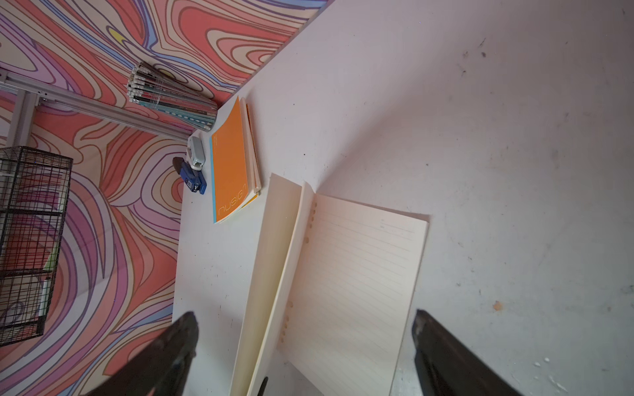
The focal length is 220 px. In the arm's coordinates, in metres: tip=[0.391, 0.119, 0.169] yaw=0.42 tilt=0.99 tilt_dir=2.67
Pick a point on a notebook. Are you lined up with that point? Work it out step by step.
Notebook: pixel (340, 252)
Where the gripper would land if lowered vertically: (426, 289)
Gap right in the image ≈ -0.095 m
Gap up in the image ≈ 0.033 m
Image right, in the arm's axes = (cos(yaw), sin(yaw)) = (cos(0.42), sin(0.42)) = (0.913, 0.408)
Image up, in the arm's axes = (-sin(yaw), cos(yaw)) = (-0.408, 0.913)
Move = gap right * image right + gap up * image up = -0.095 * (0.913, 0.408) + 0.033 * (-0.408, 0.913) = (-0.100, -0.009) m
Target = tip + move = (0.391, 0.119) + (-0.100, -0.009) = (0.291, 0.110) m
Distance to move = sqrt((-0.100)^2 + (-0.009)^2) = 0.100 m
Lined up (within 0.02 m)? 0.100 >= 0.02, so no
